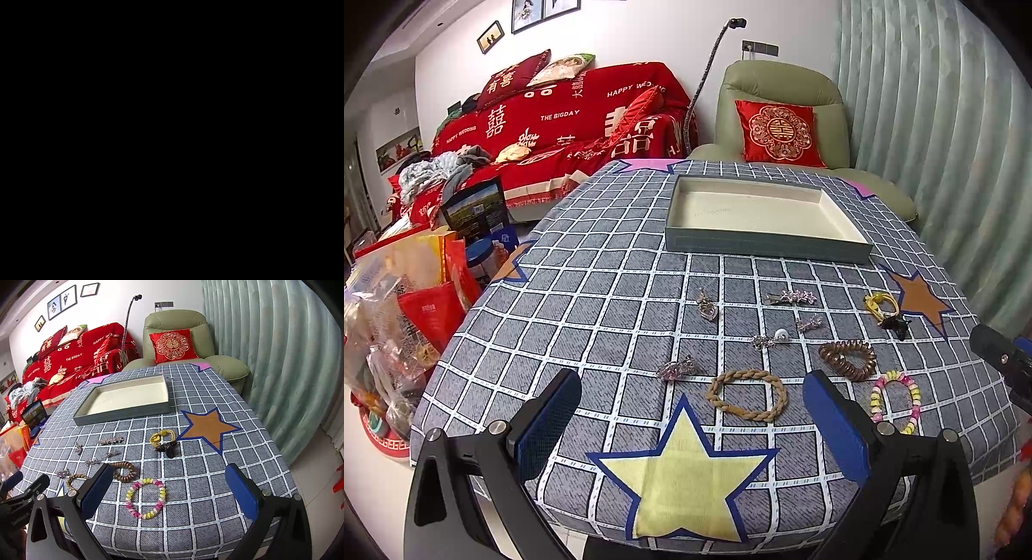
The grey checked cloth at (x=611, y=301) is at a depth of 0.270 metres.
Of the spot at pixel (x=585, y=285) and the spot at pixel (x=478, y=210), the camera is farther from the spot at pixel (x=478, y=210).
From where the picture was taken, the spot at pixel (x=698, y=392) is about 0.199 metres away.
